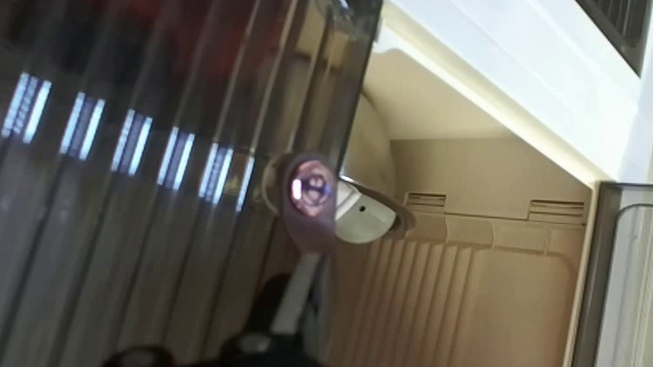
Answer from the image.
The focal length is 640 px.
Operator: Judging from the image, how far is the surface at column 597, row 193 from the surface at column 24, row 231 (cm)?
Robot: ~27.3 centimetres.
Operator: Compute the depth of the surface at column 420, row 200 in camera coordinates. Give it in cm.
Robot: ~45.1 centimetres.
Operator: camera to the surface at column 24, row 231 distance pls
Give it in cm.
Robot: ~13.4 centimetres.
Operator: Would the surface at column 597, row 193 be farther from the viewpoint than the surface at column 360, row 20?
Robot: Yes.
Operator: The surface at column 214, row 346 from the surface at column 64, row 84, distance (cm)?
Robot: ~7.1 centimetres.
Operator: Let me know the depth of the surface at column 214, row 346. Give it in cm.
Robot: ~16.1 centimetres.
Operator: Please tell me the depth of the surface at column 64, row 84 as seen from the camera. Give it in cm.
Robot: ~13.9 centimetres.
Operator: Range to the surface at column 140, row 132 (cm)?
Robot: ~15.0 centimetres.
